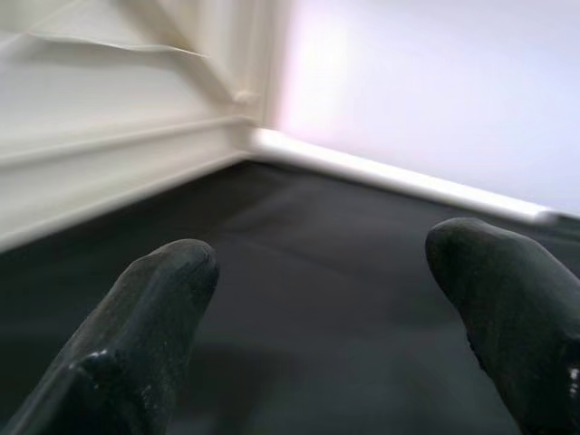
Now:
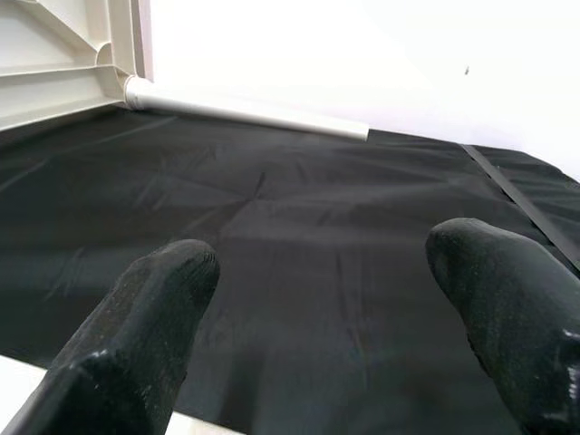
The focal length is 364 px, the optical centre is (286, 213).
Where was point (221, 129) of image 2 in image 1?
[360, 196]
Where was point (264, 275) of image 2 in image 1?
out of view
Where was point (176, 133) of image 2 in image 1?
[314, 200]
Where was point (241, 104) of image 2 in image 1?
[380, 167]
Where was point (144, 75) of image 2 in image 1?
[271, 125]
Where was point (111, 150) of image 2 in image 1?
[254, 222]
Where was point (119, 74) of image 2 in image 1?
[248, 125]
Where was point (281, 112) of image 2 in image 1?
[428, 181]
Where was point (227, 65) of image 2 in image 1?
[362, 121]
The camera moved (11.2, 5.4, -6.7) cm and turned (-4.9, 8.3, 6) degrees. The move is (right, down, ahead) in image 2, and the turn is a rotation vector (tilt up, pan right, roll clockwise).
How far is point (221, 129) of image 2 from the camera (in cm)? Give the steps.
Match in image 1: (360, 196)
Lens distortion: small
With the camera's turn undone = (360, 196) rotated by (4.9, -8.3, -6) degrees = (303, 160)
Shift in x = 303 - 221 = 82 px
Pixels from centre = 303 - 286 = 17 px
Depth = (focal length · move right - pixels from centre · move ahead) / shift = (364 · 11.2 - 17 · (-6.7)) / 82 = (4076.8 - (-113.9)) / 82 = 4190.7 / 82 = 51.1 cm
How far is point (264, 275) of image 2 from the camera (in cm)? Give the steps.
Match in image 1: out of view, so can't triangulate
Depth ≈ 23.8 cm
